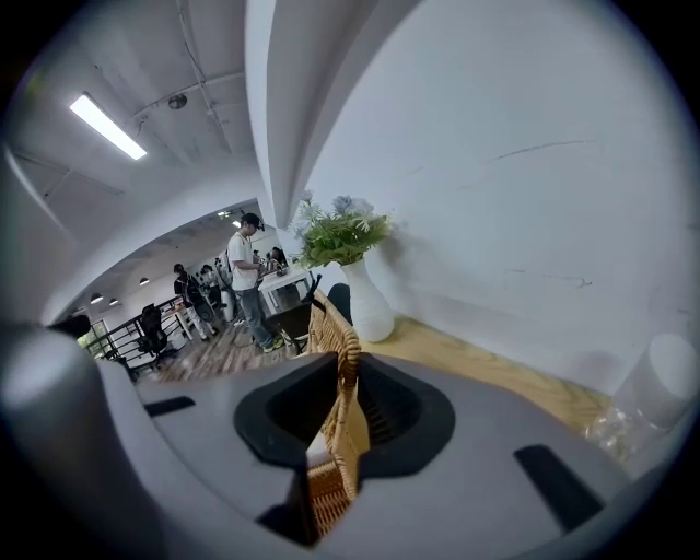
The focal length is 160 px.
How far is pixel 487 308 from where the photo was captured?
219 millimetres

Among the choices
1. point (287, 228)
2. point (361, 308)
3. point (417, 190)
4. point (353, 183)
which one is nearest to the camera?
point (417, 190)

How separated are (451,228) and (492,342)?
0.211m

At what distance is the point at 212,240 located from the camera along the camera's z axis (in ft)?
12.491

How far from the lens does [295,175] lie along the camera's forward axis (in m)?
0.942

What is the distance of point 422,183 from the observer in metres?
0.245

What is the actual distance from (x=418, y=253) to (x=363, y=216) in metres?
0.145

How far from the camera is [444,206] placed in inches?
9.00

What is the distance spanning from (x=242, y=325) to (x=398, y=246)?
11.171ft

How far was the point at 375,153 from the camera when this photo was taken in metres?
0.305

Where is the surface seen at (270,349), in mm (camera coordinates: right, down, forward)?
(-950, 897, 1763)

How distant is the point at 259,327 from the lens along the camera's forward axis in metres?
1.719

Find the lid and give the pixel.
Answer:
(349, 361)

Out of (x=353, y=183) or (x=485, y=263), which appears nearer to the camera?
(x=485, y=263)

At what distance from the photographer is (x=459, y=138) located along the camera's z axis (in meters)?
0.156

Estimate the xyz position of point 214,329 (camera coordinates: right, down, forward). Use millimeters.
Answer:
(-2827, 1156, 2783)

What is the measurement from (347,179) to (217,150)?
346.6cm

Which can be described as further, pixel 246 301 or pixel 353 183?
pixel 246 301
